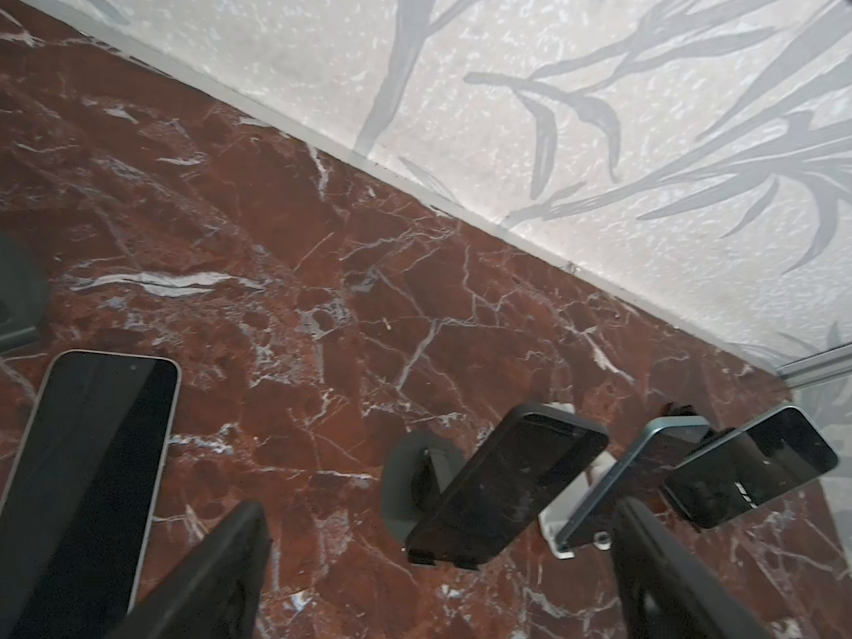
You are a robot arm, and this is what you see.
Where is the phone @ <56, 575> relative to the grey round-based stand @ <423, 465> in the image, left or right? Left.
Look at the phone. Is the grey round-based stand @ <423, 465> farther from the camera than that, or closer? Farther.
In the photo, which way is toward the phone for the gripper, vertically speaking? Down.
